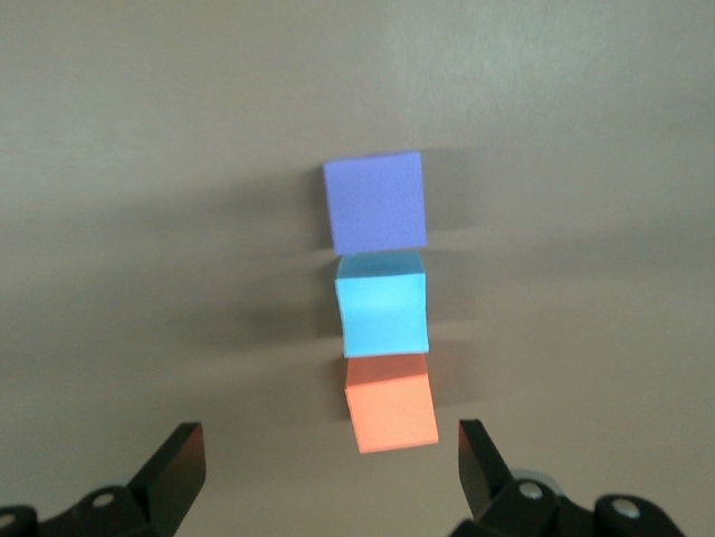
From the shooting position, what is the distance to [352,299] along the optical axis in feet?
0.97

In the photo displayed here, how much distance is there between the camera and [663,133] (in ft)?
1.02

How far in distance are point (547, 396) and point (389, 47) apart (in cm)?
31.9

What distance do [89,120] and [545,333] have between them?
400 mm

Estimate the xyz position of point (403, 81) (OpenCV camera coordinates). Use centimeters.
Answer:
(3.1, -13.5, 30.7)

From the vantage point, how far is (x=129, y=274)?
0.36 metres

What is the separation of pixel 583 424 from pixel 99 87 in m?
0.49

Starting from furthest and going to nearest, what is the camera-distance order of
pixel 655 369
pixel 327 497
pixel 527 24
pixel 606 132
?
pixel 327 497 > pixel 655 369 > pixel 606 132 > pixel 527 24

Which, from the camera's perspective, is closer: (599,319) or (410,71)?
(410,71)

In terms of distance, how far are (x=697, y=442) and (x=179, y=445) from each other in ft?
1.53

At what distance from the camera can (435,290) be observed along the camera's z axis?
358 millimetres

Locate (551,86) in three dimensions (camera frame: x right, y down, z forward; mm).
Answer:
(136, -130, 305)

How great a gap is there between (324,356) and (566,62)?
0.965 ft

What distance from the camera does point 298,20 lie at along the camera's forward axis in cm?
29.7

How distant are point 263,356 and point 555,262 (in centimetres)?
25.9

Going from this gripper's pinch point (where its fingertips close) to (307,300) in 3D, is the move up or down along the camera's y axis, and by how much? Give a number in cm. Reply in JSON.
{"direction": "up", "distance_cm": 3.4}

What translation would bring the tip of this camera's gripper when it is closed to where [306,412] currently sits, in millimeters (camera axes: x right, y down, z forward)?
(-39, 72, 236)

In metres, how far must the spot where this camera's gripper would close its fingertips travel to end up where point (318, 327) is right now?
0.21

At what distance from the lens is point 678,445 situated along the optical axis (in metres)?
0.40

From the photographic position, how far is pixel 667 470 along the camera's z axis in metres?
0.41

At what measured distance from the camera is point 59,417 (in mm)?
410

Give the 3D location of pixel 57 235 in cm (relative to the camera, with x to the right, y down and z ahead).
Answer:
(-24.9, -2.9, 35.2)

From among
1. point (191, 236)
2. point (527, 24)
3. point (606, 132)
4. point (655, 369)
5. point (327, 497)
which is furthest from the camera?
point (327, 497)

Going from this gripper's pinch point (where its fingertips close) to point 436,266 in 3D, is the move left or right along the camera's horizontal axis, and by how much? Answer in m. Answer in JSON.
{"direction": "right", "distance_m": 0.072}

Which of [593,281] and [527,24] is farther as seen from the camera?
[593,281]

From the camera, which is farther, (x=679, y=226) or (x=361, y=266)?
(x=679, y=226)

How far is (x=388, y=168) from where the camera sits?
0.884ft
